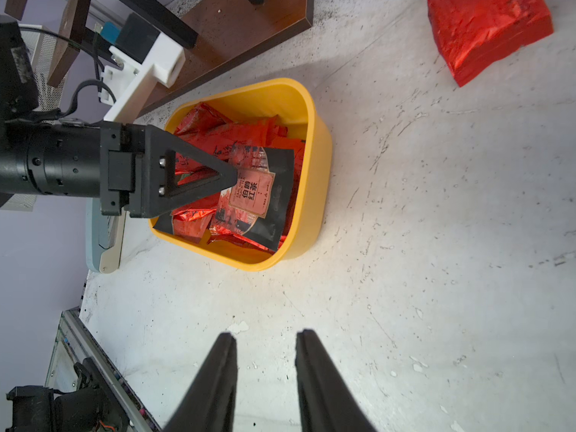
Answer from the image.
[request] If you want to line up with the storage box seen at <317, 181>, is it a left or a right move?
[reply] right
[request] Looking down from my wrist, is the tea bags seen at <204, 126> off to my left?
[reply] yes
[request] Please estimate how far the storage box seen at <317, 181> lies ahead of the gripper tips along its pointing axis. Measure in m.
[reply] approximately 0.144 m
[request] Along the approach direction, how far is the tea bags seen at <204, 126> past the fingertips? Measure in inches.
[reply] approximately 10.1 in
